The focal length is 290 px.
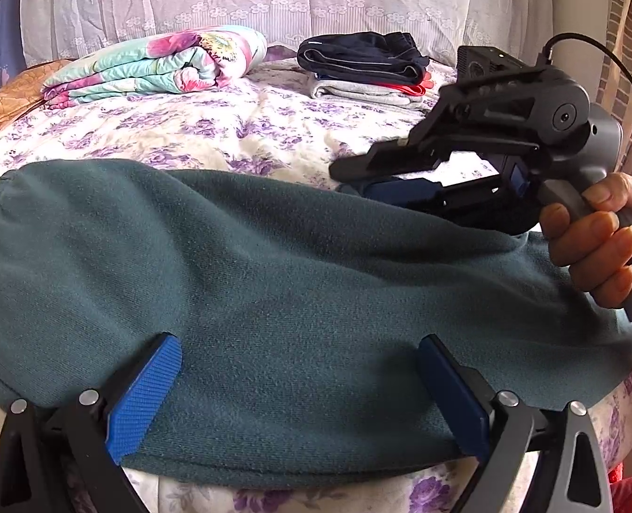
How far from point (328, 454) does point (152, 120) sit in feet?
1.14

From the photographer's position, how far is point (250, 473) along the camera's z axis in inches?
2.74

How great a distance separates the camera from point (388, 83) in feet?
1.49

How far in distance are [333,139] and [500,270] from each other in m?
0.22

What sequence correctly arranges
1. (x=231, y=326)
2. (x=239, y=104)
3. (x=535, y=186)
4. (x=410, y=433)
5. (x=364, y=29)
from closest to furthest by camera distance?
(x=410, y=433), (x=231, y=326), (x=535, y=186), (x=239, y=104), (x=364, y=29)

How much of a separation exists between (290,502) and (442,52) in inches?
38.55

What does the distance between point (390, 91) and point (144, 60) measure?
454 mm

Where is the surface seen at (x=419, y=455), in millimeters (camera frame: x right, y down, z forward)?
(36, 67, 76)

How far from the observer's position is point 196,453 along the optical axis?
69 millimetres

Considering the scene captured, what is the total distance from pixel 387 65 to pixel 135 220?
0.52 metres

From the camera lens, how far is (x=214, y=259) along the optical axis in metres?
0.12

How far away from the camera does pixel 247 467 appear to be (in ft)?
0.23

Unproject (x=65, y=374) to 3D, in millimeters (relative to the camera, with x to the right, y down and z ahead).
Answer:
(-86, 41, 66)

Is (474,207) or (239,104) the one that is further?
(239,104)

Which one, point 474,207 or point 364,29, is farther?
point 364,29

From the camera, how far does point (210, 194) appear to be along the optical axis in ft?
0.46

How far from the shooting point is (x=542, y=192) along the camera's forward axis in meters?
0.13

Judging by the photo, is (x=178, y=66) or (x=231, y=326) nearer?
(x=231, y=326)

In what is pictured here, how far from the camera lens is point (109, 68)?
0.34 m

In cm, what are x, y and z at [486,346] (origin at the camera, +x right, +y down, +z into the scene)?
(7.9, 4.1, 11.3)

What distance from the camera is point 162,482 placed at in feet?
0.20

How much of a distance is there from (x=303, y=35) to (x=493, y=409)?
91.3 cm

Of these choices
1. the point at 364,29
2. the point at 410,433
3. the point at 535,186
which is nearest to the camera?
the point at 410,433
